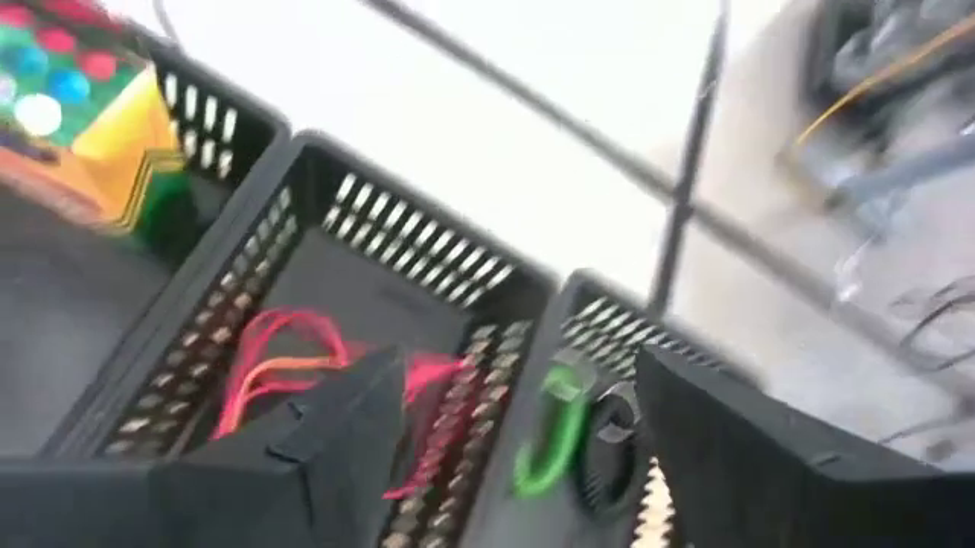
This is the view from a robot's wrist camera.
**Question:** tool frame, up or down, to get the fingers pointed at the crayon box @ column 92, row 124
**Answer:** Up.

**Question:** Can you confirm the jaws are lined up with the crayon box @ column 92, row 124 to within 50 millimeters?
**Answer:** No.

